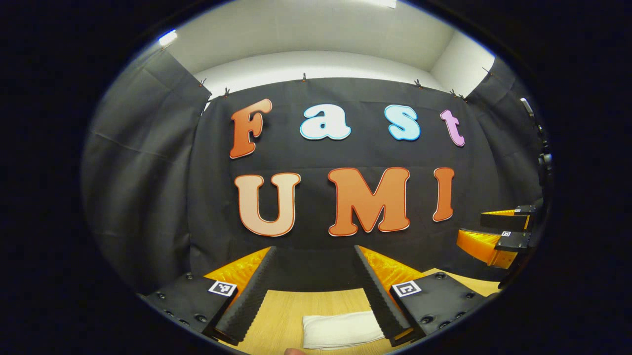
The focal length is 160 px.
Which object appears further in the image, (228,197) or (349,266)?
(228,197)

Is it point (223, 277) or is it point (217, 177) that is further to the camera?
point (217, 177)

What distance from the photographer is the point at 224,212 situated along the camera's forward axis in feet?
2.253

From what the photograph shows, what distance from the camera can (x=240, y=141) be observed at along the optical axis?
0.741 meters

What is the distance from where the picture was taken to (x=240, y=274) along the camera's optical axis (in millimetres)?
86

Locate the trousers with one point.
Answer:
(341, 330)

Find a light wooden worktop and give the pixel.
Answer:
(286, 315)

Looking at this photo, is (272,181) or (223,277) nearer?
(223,277)

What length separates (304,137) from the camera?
688 mm

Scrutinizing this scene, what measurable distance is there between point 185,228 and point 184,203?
0.461 ft

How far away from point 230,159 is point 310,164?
0.441 metres

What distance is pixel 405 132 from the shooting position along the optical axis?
631 millimetres

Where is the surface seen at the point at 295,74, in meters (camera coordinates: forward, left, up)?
(0.808, 0.127, 0.786)

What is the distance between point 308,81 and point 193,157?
81.7 centimetres

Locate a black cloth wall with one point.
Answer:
(148, 197)

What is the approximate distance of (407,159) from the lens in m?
0.619

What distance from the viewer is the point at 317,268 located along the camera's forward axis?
62.2 cm

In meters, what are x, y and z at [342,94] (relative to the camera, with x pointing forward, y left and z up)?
(0.704, -0.146, 0.509)

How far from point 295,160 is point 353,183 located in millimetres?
271

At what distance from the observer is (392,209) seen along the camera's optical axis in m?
0.594

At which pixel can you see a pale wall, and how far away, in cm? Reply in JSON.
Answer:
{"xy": [316, 61], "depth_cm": 80.3}
